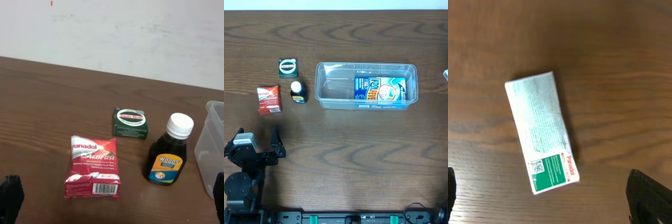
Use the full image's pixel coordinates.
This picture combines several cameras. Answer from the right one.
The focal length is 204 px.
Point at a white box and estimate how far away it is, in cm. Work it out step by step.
Pixel: (542, 131)
Opposite edges: (528, 76), (556, 187)
Size in pixels = sqrt((556 - 528)**2 + (187 - 76)**2) = 114 px
Actual size ~ 12.0 cm
Depth = focal length * actual size / size in pixels = 204 * 12.0 / 114 = 21.5 cm
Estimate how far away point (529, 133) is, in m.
0.208
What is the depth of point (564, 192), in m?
0.243
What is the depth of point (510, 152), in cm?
23.5
